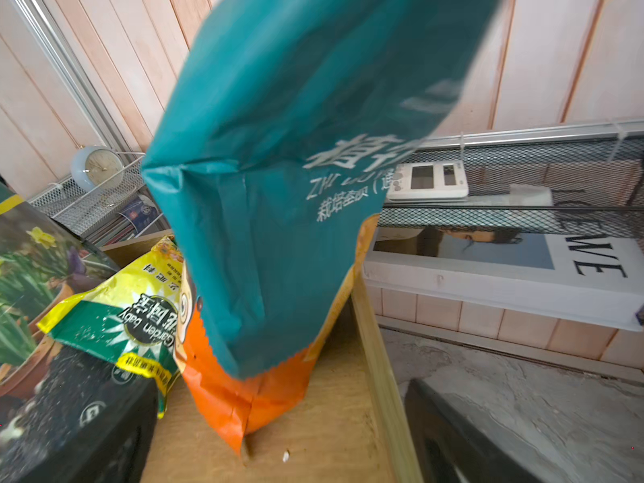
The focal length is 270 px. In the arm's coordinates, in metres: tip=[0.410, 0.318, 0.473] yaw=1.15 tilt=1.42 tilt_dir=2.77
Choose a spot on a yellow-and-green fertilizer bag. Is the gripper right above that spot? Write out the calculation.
Yellow-and-green fertilizer bag: at (117, 320)
Going straight down, the gripper lands: below the picture
Offset right in the picture ≈ -0.138 m
Offset up in the picture ≈ 0.082 m
Picture right, in the arm's axes = (cos(yaw), sin(yaw)) = (cos(1.15), sin(1.15)) = (0.408, 0.913)
Picture up, in the arm's axes = (-sin(yaw), cos(yaw)) = (-0.913, 0.408)
Move = offset right × picture right + offset up × picture up = -0.138 × (0.408, 0.913) + 0.082 × (-0.913, 0.408) = (-0.131, -0.093) m
New position = tip + move = (0.410, 0.318) + (-0.131, -0.093) = (0.279, 0.225) m
Distance to move = √((-0.131)² + (-0.093)²) = 0.161 m
Lined up (within 0.02 m)? 0.161 ≥ 0.02, so no
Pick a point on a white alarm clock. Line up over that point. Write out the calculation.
White alarm clock: at (421, 180)
Going straight down, the gripper lands: below the picture
Offset right in the picture ≈ 0.142 m
Offset up in the picture ≈ 0.250 m
Picture right, in the arm's axes = (cos(yaw), sin(yaw)) = (cos(1.15), sin(1.15)) = (0.408, 0.913)
Picture up, in the arm's axes = (-sin(yaw), cos(yaw)) = (-0.913, 0.408)
Move = offset right × picture right + offset up × picture up = 0.142 × (0.408, 0.913) + 0.250 × (-0.913, 0.408) = (-0.170, 0.232) m
New position = tip + move = (0.410, 0.318) + (-0.170, 0.232) = (0.240, 0.550) m
Distance to move = √((-0.170)² + 0.232²) = 0.288 m
Already lined up (within 0.02 m)? 0.288 ≥ 0.02, so no
